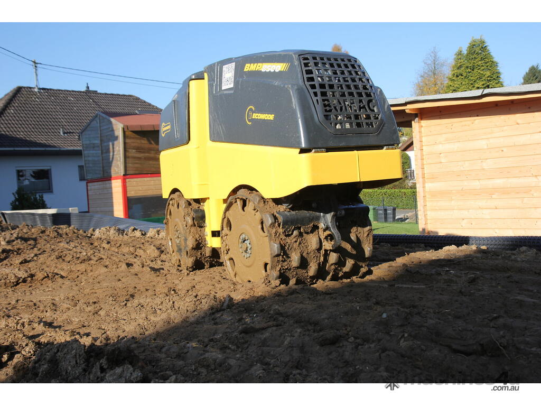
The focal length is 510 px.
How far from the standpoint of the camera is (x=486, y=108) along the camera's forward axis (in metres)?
9.98

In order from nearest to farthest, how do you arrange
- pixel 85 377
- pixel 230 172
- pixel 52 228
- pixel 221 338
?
pixel 85 377, pixel 221 338, pixel 230 172, pixel 52 228

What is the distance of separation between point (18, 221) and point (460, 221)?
44.1 feet

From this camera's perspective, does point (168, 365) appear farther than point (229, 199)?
No

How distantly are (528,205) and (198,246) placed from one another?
251 inches

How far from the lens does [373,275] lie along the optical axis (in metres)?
6.16

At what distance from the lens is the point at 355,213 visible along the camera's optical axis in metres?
5.95

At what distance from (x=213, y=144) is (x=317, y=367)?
358 centimetres

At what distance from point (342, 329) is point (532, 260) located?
12.3 ft

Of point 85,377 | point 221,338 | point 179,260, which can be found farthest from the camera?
point 179,260

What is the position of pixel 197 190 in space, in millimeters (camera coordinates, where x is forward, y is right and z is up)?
(6648, -951, 161)

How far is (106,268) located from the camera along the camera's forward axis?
843cm

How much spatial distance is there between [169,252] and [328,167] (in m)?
3.97

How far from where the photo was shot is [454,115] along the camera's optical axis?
10461 millimetres

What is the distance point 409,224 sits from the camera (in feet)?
59.5

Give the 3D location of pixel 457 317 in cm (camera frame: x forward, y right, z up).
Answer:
(438, 160, -98)

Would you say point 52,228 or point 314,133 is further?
point 52,228

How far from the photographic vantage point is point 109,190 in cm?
1906

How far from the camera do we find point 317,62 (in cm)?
536

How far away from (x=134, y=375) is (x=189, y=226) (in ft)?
12.4

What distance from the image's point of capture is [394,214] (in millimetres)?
21172

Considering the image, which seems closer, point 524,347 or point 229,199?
point 524,347

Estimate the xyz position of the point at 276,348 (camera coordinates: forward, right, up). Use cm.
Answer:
(397, 5, -113)
